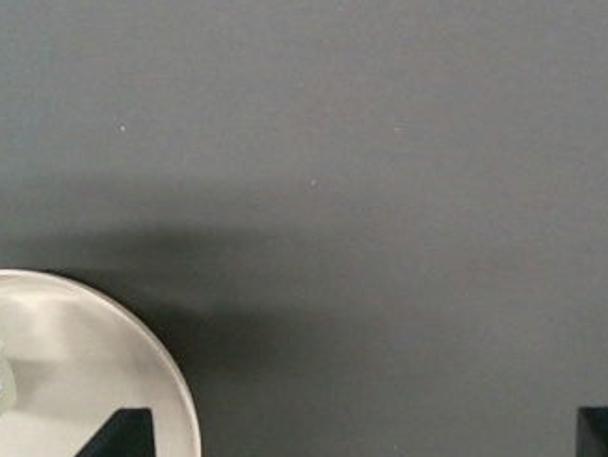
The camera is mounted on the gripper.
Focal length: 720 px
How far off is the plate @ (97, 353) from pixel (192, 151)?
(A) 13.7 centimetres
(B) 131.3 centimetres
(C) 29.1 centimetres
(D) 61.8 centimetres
(A) 13.7 centimetres
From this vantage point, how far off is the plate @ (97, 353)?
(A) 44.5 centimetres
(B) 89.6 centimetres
(A) 44.5 centimetres
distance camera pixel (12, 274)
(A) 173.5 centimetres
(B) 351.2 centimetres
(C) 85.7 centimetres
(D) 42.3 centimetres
(D) 42.3 centimetres
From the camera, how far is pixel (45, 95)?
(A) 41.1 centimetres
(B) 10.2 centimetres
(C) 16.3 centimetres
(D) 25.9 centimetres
(A) 41.1 centimetres
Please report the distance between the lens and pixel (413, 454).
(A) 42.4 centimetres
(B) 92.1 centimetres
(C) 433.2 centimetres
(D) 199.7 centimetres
(A) 42.4 centimetres
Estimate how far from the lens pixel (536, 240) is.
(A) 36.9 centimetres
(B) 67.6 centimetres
(A) 36.9 centimetres
